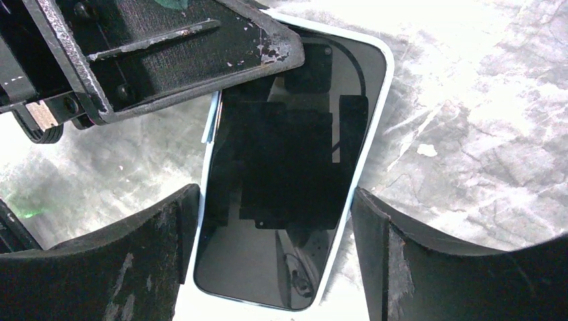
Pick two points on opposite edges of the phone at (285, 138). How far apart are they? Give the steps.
Actual size: about 14.9 cm
Edges: (235, 300), (322, 24)
Size in pixels = sqrt((322 - 235)^2 + (300 - 24)^2) = 289 px
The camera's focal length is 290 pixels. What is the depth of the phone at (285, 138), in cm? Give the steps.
Distance from the camera = focal length * actual size / size in pixels = 290 * 14.9 / 289 = 15.0 cm
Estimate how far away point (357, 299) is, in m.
0.163
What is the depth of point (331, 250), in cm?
15.2
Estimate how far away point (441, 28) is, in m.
0.142
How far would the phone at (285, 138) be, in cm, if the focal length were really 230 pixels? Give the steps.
Distance from the camera = focal length * actual size / size in pixels = 230 * 14.9 / 289 = 11.9 cm
